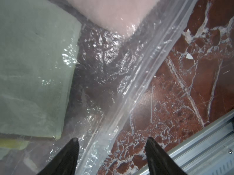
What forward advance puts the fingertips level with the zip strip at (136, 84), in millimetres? 91 millimetres
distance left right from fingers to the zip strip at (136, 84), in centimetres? right 4 centimetres
